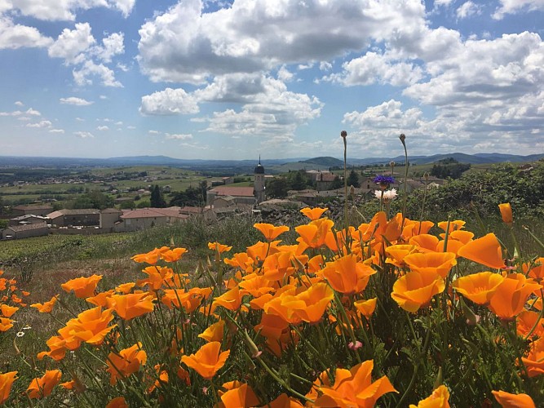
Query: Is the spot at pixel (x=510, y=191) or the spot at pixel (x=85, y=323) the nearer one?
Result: the spot at pixel (x=85, y=323)
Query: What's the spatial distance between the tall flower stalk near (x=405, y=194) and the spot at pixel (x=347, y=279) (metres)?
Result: ~0.241 meters
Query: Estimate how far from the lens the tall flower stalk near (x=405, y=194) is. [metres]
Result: ~1.183 meters
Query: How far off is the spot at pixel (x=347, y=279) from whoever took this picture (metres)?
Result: ~1.161 meters
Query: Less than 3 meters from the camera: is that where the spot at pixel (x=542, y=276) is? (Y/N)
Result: Y
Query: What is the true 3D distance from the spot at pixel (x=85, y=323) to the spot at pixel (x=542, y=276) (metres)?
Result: ~1.063 meters
